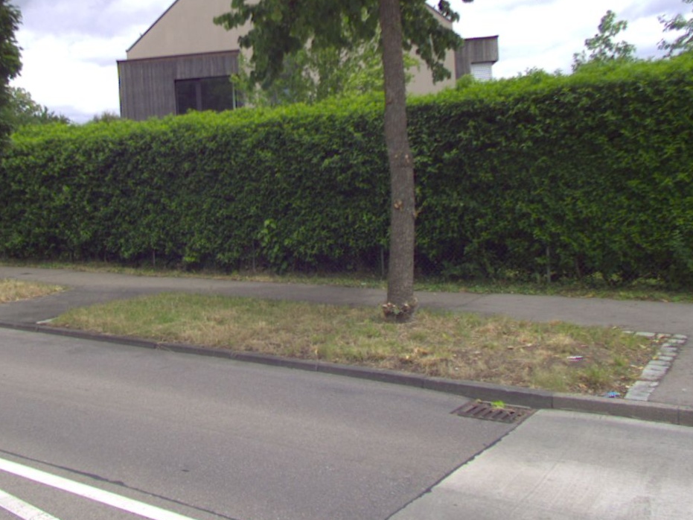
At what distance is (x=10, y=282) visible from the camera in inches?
499

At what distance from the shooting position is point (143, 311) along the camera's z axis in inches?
367

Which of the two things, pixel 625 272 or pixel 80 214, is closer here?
pixel 625 272

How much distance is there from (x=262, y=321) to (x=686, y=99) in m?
5.87

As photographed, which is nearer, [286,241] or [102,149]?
[286,241]

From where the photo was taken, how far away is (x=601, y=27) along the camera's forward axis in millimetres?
16489

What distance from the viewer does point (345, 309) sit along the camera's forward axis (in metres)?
9.31

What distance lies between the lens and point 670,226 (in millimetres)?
10359

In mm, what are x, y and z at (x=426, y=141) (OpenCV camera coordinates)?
(1183, -1755, 11667)

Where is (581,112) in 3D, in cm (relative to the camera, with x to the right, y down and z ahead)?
(306, -192, 1062)

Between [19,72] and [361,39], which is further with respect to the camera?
[19,72]

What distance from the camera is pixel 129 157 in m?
14.4

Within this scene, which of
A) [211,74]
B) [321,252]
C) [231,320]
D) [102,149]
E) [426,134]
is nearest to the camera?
[231,320]

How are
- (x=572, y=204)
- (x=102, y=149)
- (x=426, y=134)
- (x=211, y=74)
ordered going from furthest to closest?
(x=211, y=74) > (x=102, y=149) > (x=426, y=134) > (x=572, y=204)

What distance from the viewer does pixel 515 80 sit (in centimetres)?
1147

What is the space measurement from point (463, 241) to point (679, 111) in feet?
10.6

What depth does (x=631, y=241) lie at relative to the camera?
1059cm

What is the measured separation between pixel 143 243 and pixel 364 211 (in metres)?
4.91

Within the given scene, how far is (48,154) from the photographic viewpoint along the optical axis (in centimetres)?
1565

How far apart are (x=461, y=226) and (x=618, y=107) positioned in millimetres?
2577

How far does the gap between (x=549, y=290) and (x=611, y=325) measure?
2.88 metres

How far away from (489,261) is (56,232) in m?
9.43

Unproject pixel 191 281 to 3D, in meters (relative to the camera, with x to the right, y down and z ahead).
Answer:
(-2.78, 0.38, 13.19)
